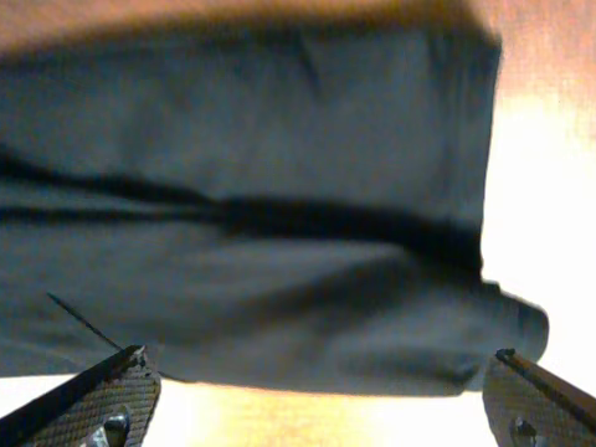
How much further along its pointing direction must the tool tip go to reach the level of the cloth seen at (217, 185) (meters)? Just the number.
0.08
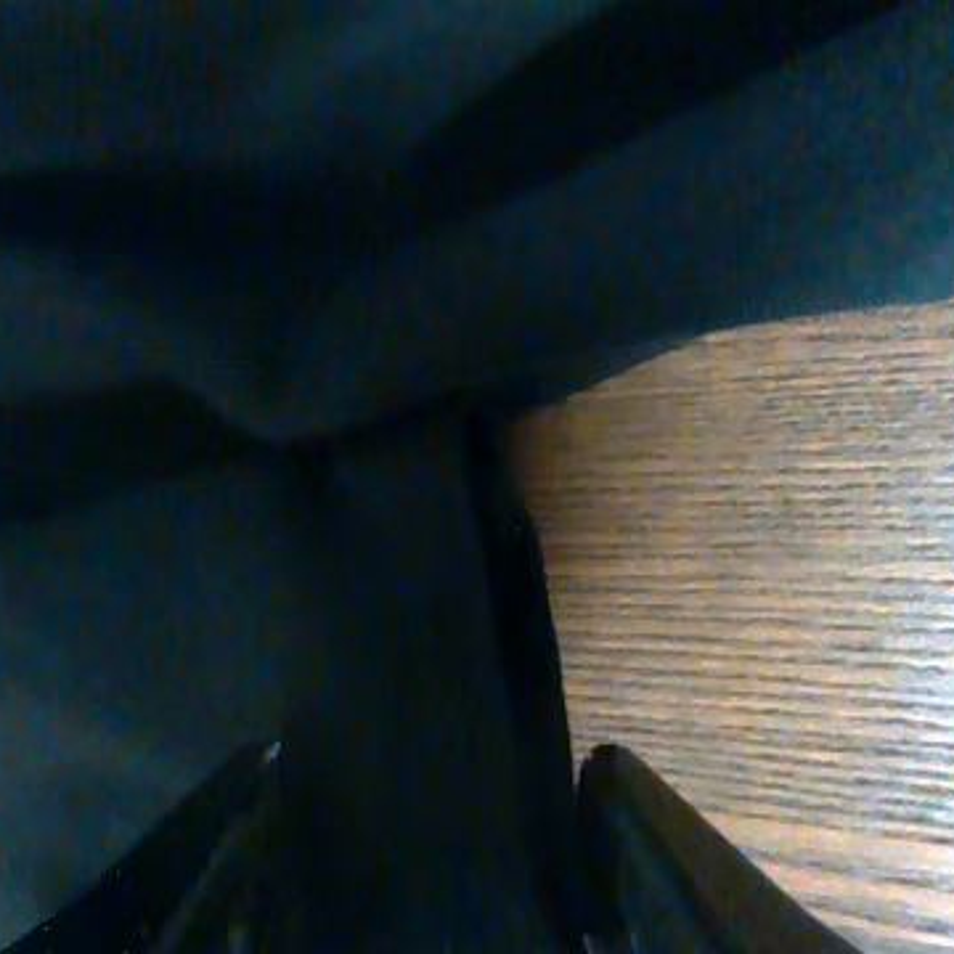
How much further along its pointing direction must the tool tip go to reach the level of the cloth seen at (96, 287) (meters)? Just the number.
0.04
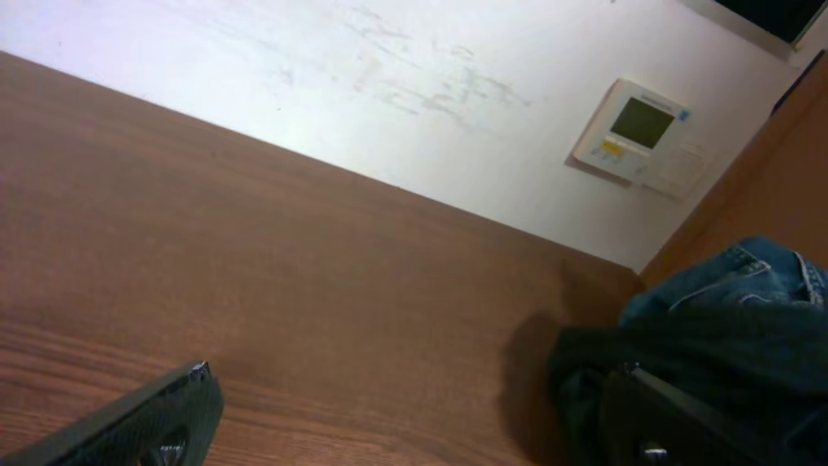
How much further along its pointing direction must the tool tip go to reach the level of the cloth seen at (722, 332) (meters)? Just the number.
0.16
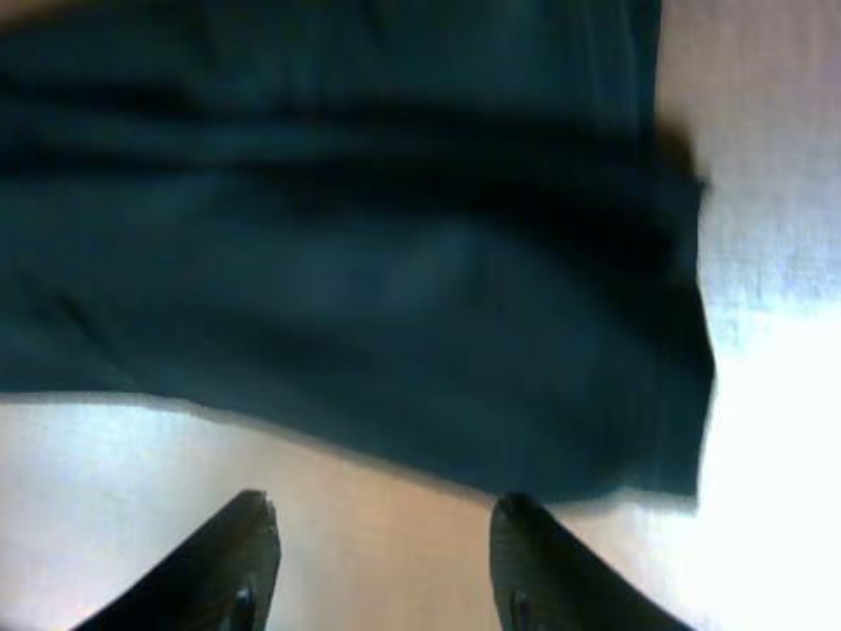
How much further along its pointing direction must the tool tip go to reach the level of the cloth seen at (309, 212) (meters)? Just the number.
0.08
